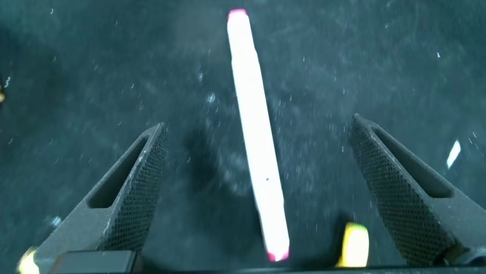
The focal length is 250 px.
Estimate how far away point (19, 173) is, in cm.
13.9
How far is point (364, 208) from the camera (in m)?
0.161
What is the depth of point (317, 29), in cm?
17.5
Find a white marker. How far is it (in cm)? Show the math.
Pixel: (247, 73)
Edges: (244, 137), (271, 132)
Size in the image = √((271 − 244)² + (137 − 132)²) = 27 px
Actual size ≈ 1.7 cm
Depth = focal length × actual size ÷ size in the image = 250 × 1.7 ÷ 27 = 15.7 cm
